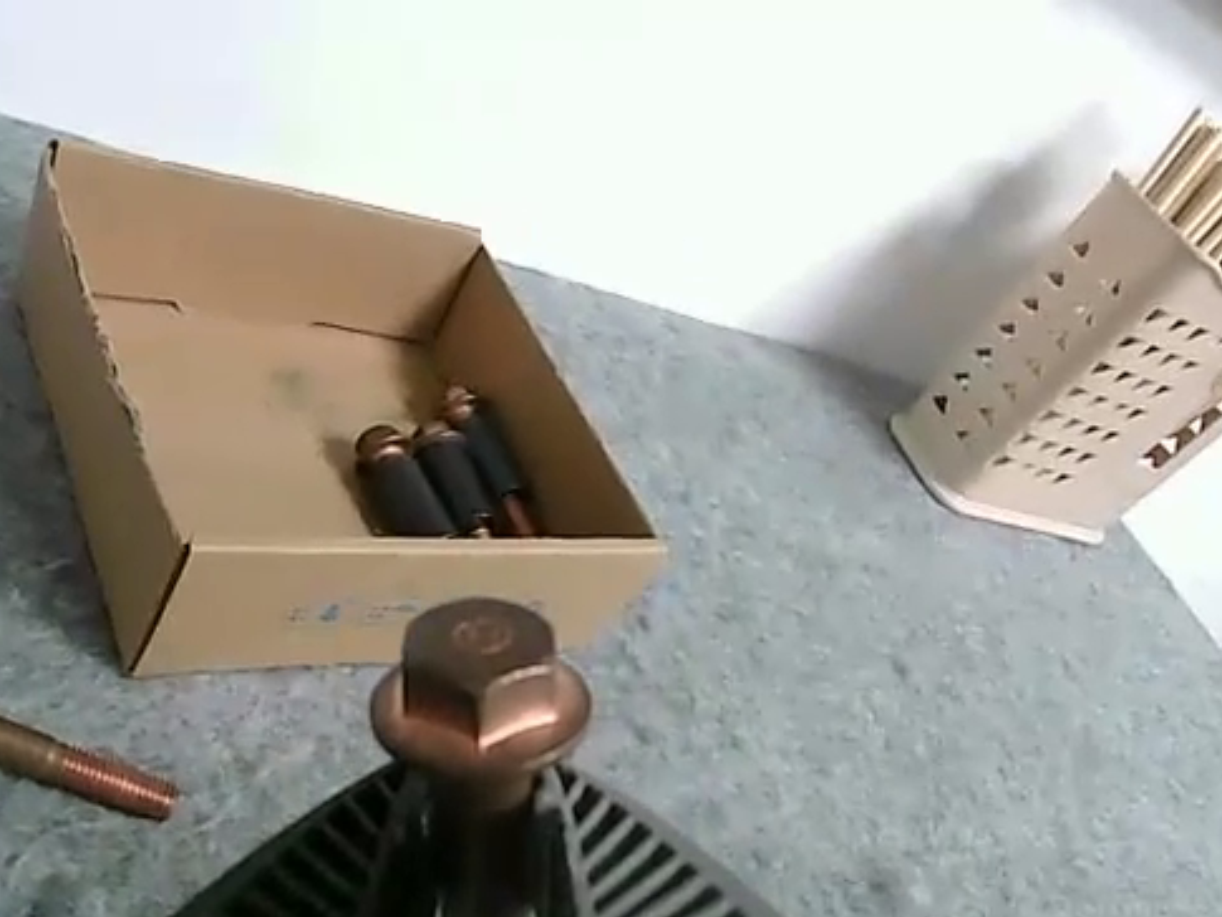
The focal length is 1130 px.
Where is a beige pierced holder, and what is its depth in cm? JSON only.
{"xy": [1089, 379], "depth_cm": 53.6}
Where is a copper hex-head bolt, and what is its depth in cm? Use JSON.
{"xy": [485, 719], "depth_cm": 10.1}
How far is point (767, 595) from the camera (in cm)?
44.9
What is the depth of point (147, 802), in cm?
25.8
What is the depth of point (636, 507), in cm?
35.3
